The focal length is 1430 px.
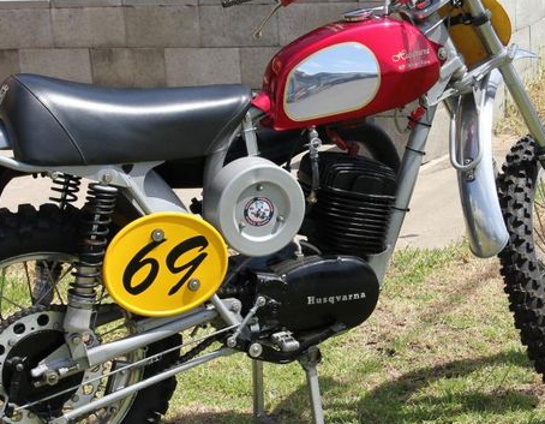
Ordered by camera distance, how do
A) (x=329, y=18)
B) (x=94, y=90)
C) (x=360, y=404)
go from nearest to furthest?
(x=94, y=90)
(x=360, y=404)
(x=329, y=18)

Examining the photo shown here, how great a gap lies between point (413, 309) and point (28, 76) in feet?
7.36

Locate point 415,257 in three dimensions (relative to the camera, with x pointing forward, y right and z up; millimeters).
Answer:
(6053, 608, -193)

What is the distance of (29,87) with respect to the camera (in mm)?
3675

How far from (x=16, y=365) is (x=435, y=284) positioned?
2.39 meters

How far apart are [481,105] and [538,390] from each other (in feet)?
3.43

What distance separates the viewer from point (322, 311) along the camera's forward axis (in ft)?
13.2

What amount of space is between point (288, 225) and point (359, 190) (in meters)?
0.29

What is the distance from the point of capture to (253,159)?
386 cm

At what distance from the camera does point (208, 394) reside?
4.81 m

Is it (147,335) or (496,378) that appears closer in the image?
(147,335)

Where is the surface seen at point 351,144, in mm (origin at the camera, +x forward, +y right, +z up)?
(4220, 233, 199)

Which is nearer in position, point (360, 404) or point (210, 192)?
point (210, 192)

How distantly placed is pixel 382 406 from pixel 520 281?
71 centimetres

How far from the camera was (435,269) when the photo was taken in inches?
233

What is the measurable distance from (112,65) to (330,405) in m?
4.01

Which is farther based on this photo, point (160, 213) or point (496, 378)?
point (496, 378)

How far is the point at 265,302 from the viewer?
12.9 feet

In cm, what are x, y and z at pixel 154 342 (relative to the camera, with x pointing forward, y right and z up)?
(392, -33, -36)

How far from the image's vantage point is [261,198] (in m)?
3.86

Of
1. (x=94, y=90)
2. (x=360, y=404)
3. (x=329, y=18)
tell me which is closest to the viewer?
(x=94, y=90)

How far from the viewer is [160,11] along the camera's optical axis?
26.3ft

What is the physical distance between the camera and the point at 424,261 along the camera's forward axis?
6.00 m
